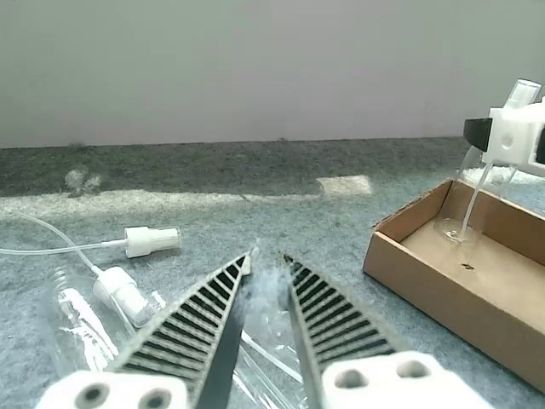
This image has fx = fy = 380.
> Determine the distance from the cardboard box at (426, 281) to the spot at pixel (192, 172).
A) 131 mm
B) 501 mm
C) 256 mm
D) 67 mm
C)
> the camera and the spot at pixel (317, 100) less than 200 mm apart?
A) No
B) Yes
A)
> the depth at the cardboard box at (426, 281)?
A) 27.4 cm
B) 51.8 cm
A)
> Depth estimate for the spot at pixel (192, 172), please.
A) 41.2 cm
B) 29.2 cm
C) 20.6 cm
A)
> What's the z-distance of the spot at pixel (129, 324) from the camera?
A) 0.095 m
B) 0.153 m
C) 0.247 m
C)
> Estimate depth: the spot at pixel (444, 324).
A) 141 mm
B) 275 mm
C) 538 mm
B)
